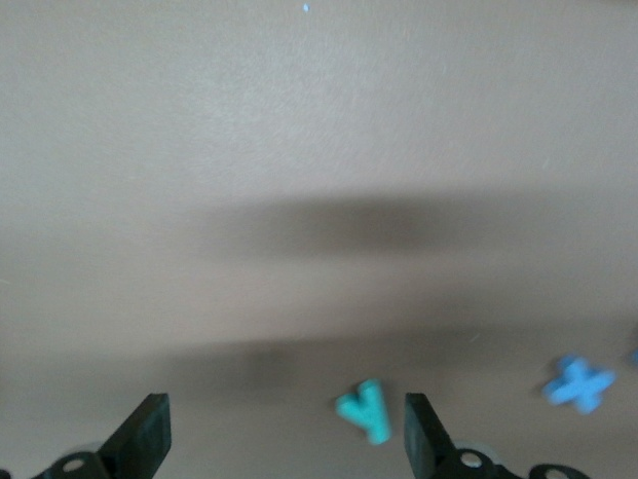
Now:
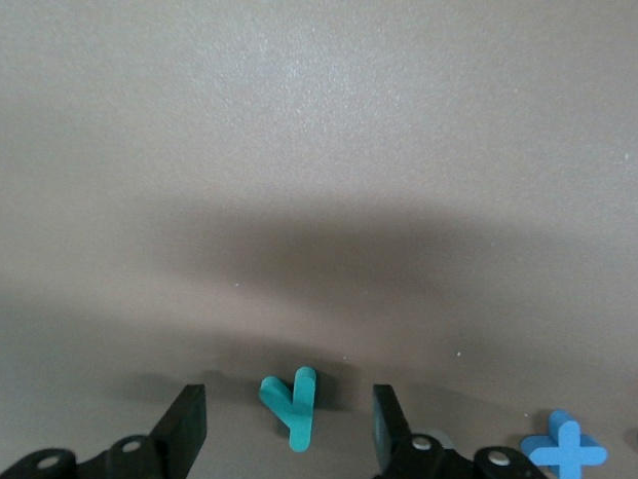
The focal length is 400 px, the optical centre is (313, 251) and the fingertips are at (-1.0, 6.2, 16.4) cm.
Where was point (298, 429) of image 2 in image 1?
[375, 427]
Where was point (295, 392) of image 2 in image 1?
[365, 401]
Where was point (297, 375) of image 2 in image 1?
[363, 388]
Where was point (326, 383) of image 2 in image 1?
[388, 385]
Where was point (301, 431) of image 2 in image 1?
[378, 427]
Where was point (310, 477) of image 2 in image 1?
[395, 460]
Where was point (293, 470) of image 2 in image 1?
[380, 458]
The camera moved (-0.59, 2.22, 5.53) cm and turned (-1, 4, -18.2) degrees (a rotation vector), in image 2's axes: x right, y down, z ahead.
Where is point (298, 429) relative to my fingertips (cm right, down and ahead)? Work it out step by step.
Match in image 1: (375, 427)
Lens distortion: small
Corrected for the turn = (375, 427) rotated by (1, -4, 18.2) degrees = (291, 424)
Parallax in x = 291 − 298 = -7 px, too small to triangulate
Depth by eye ≈ 16.2 cm
Right of the camera = (x − centre x) × depth ÷ focal length = (298 − 313) × 16.2 ÷ 400 = -0.6 cm
Down from the camera = (y − centre y) × depth ÷ focal length = (429 − 251) × 16.2 ÷ 400 = 7.2 cm
Offset = (right, down, depth) − fingertips = (-0.6, 7.2, 16.2) − (-1.0, 6.2, 16.4) = (0.4, 1.0, -0.2) cm
Between the fingers? maybe
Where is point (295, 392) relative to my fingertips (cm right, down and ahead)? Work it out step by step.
Match in image 1: (365, 401)
Lens distortion: small
Corrected for the turn = (365, 401) rotated by (1, -4, 18.2) degrees = (289, 397)
Parallax in x = 289 − 295 = -6 px, too small to triangulate
Depth by eye ≈ 15.9 cm
Right of the camera = (x − centre x) × depth ÷ focal length = (295 − 313) × 15.9 ÷ 400 = -0.7 cm
Down from the camera = (y − centre y) × depth ÷ focal length = (392 − 251) × 15.9 ÷ 400 = 5.6 cm
Offset = (right, down, depth) − fingertips = (-0.7, 5.6, 15.9) − (-1.0, 6.2, 16.4) = (0.3, -0.6, -0.5) cm
Between the fingers? yes
